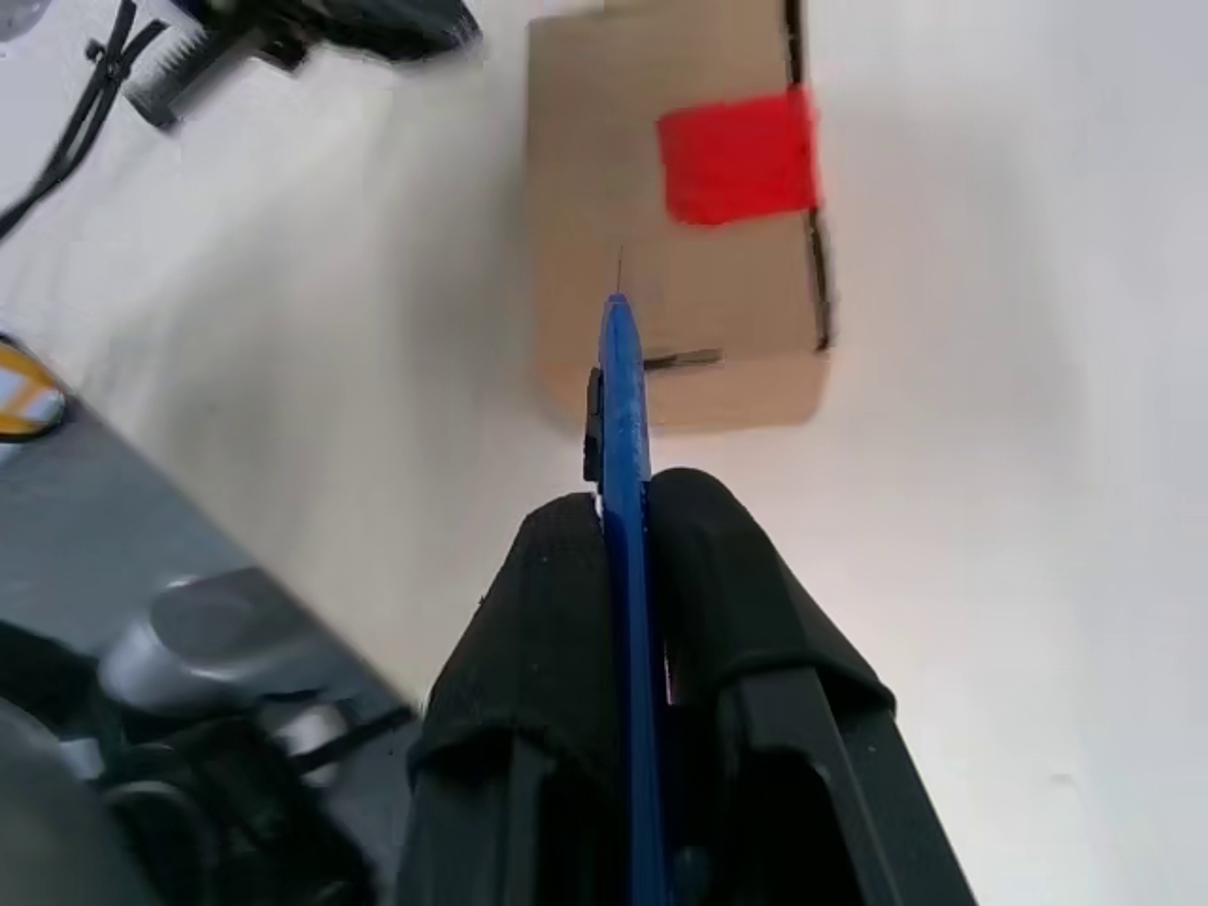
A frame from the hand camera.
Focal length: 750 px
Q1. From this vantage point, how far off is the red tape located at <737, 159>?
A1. 24.7 centimetres

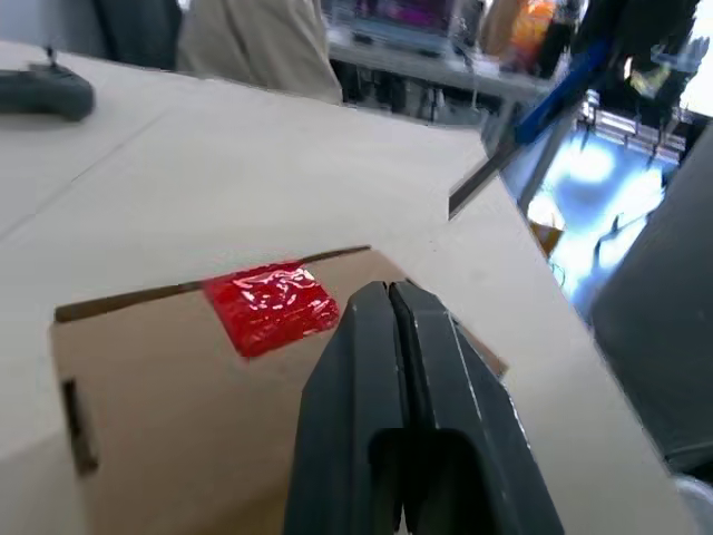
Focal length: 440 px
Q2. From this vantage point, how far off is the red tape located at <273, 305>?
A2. 16.6 centimetres

